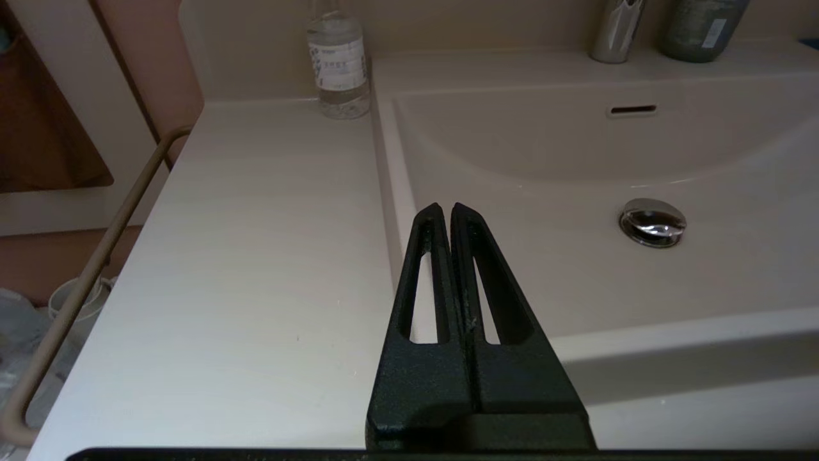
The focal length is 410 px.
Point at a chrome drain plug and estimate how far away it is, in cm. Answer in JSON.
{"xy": [652, 221], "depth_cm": 45.8}
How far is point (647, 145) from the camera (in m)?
0.505
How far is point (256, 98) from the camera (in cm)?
56.1
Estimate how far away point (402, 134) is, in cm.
42.6
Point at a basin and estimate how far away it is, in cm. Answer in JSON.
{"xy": [541, 136], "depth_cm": 49.5}
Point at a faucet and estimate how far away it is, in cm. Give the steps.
Location: (615, 48)
Endpoints: (601, 23), (634, 34)
Apparent size = √((634 − 601)² + (34 − 23)²) = 35 px
Real size ≈ 4.1 cm
Distance = focal length × real size / apparent size = 410 × 4.1 / 35 = 48.0 cm
